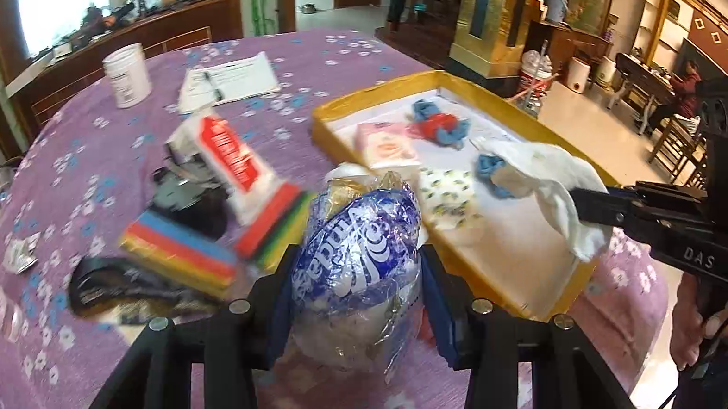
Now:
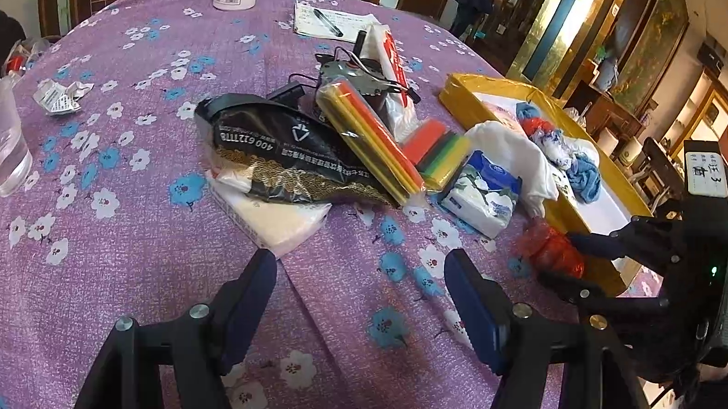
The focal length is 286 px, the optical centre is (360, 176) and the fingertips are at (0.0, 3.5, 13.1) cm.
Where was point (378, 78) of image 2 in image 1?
[197, 181]
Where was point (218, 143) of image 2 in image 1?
[83, 305]
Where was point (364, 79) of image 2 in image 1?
[189, 185]
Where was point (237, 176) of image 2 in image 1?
[109, 317]
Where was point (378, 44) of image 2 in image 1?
[195, 140]
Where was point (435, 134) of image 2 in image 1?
[280, 205]
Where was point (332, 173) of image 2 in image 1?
[164, 297]
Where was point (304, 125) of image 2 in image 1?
[133, 267]
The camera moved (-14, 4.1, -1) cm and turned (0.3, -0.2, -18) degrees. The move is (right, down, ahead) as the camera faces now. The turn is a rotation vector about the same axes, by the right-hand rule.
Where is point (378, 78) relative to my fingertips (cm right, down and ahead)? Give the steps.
Match in image 1: (197, 181)
Lens distortion: too large to triangulate
Depth ≈ 21.4 cm
Right of the camera ≈ 1.3 cm
Down from the camera ≈ -7.7 cm
Offset = (right, down, depth) − fingertips = (1.3, -7.7, 21.4) − (0.0, 3.5, 13.1) = (1.3, -11.2, 8.3) cm
Would closing now pinch that exact spot? no
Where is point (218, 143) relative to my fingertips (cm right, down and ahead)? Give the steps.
Match in image 1: (83, 305)
Lens distortion: too large to triangulate
Depth ≈ 11.8 cm
Right of the camera ≈ -6.5 cm
Down from the camera ≈ -1.5 cm
Offset = (right, down, depth) − fingertips = (-6.5, -1.5, 11.8) − (0.0, 3.5, 13.1) = (-6.5, -5.0, -1.3) cm
Would closing now pinch that exact spot? no
